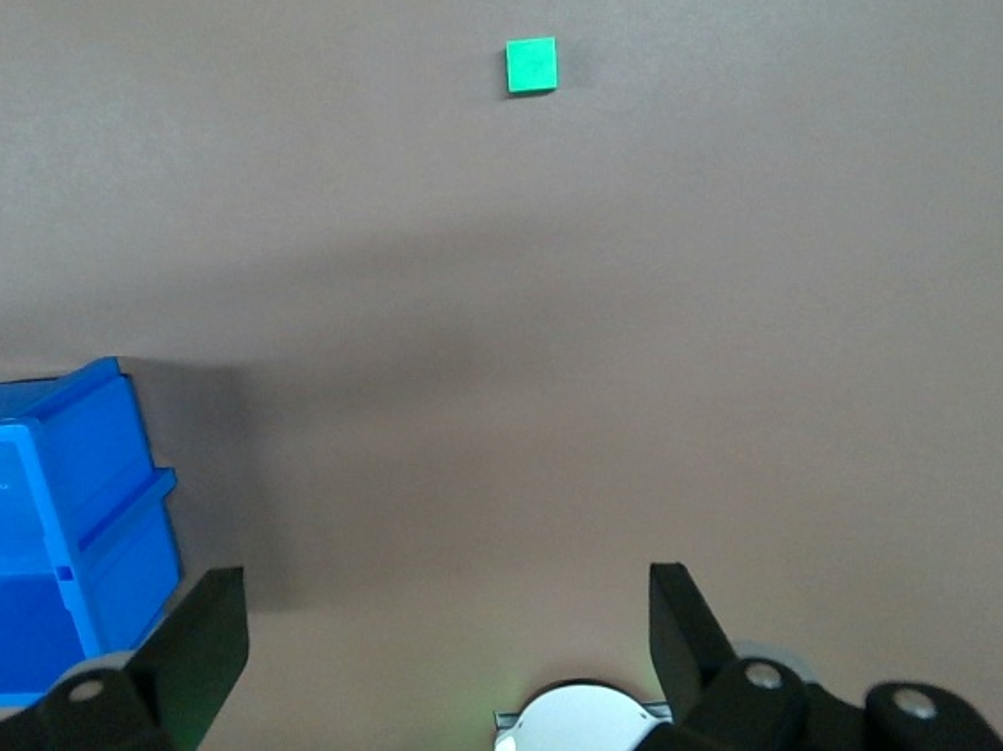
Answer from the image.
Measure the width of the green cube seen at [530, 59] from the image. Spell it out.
Three centimetres
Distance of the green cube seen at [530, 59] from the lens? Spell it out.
Fifty centimetres
